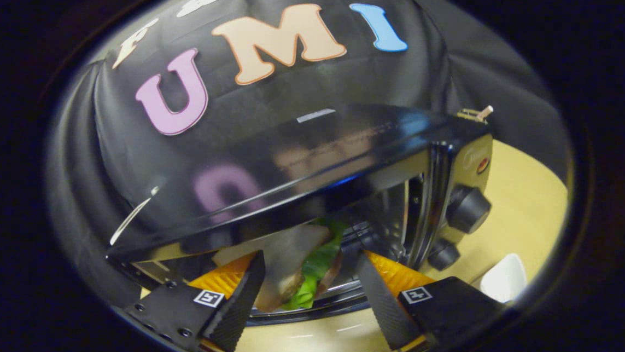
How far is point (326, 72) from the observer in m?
0.459

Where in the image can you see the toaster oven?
[308,159]

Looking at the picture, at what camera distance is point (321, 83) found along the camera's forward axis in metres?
0.474

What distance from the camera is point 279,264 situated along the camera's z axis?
0.421 ft

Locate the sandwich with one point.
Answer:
(308, 269)

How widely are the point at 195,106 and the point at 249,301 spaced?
591 millimetres

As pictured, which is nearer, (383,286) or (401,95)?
(383,286)

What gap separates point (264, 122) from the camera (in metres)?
0.506

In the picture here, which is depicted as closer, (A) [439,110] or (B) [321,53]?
(B) [321,53]

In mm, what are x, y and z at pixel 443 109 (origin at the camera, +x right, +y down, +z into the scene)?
(581, -347, 589)

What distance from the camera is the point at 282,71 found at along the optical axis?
0.436 meters

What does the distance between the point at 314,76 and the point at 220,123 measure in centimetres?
32.7

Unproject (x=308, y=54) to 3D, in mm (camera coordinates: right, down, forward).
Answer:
(-13, -419, 419)

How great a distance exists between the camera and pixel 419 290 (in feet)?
0.188

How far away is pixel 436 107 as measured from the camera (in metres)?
0.575

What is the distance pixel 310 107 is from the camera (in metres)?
0.506

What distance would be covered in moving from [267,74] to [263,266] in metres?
0.531

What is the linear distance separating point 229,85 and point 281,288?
561mm

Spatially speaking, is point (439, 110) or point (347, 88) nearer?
point (347, 88)
